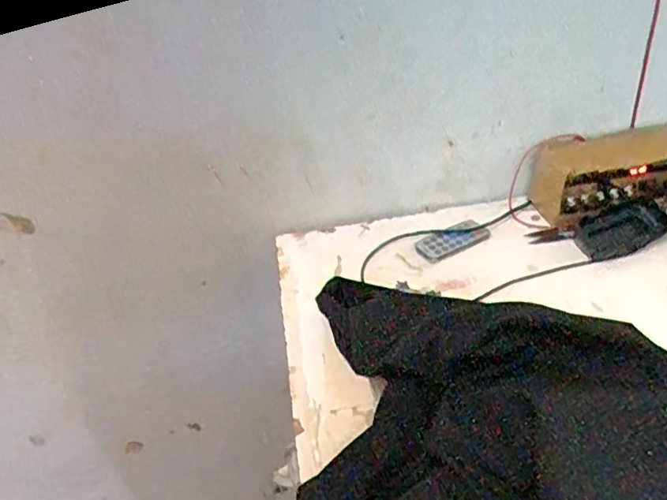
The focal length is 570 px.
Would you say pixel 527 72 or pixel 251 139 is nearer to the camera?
pixel 251 139

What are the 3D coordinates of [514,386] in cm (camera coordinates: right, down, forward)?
(12.2, 9.3, 38.1)

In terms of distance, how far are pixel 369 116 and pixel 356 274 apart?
166 mm

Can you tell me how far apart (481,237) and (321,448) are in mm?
295

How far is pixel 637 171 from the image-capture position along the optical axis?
0.627 meters

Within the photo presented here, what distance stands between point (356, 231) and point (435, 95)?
0.174 meters

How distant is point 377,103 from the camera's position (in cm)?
57.0

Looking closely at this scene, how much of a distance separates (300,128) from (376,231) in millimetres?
163

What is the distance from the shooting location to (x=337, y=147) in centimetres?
60.5

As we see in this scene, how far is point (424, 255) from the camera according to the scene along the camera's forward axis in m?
0.611

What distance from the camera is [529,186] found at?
0.661 meters

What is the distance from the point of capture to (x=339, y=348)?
51.9 centimetres

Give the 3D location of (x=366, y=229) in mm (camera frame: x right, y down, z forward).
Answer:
(38, -23, 657)

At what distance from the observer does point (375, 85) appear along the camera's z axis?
0.544 meters

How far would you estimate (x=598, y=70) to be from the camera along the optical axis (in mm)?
607

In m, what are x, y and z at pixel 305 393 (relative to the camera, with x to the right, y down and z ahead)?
(-0.025, 0.125, 0.501)

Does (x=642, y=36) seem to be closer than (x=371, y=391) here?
No

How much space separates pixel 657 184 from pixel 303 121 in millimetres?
403

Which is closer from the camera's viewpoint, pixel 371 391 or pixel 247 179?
pixel 371 391

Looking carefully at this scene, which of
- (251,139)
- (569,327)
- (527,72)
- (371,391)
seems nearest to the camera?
(569,327)

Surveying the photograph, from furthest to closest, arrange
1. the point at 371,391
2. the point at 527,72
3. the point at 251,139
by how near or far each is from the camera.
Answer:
1. the point at 527,72
2. the point at 251,139
3. the point at 371,391

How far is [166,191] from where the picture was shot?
1.854ft

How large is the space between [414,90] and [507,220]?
0.609 feet
